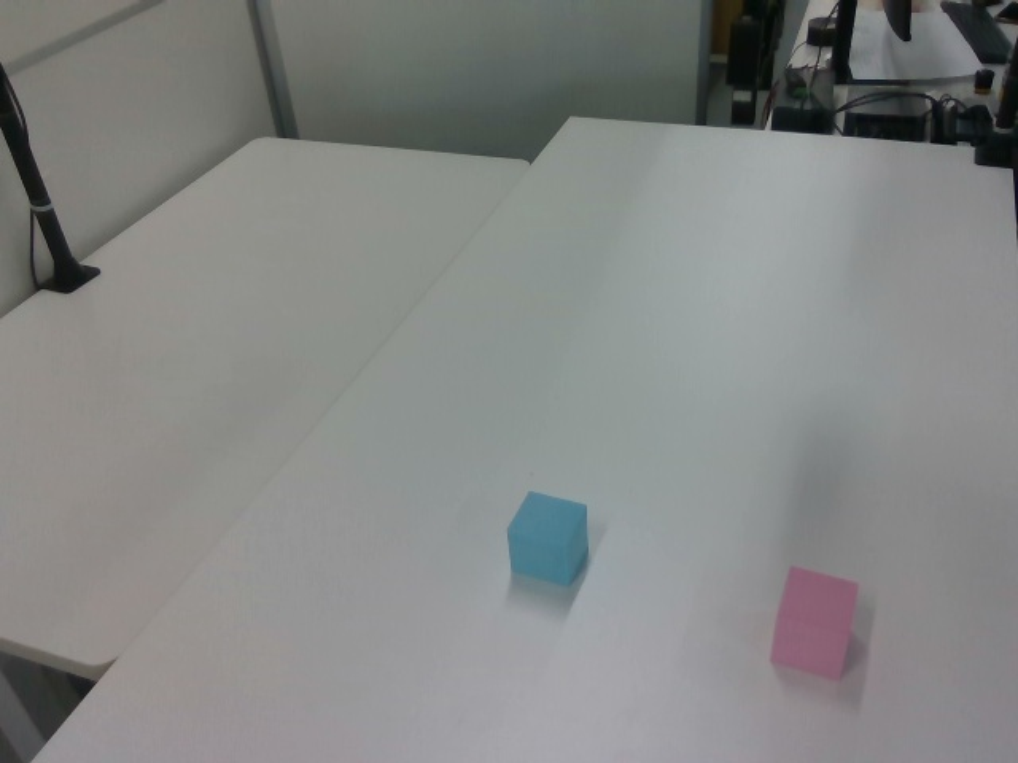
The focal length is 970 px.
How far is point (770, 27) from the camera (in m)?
0.89
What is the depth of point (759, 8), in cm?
87.0
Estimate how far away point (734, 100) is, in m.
0.92
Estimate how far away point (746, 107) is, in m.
0.91
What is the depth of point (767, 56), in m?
0.89
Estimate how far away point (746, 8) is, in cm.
87.4
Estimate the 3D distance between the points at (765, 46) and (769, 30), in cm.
1.5
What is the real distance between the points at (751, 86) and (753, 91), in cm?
2.8
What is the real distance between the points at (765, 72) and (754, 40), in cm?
13.2
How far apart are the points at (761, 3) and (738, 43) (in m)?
0.04
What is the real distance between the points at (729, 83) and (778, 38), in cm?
10.8
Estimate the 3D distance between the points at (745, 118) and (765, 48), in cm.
6.4
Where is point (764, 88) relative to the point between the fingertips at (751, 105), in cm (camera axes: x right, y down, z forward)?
2.0, -2.6, 2.9
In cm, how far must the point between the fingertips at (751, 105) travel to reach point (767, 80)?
4.5
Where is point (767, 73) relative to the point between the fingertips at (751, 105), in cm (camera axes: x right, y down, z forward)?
2.1, -3.8, 1.9
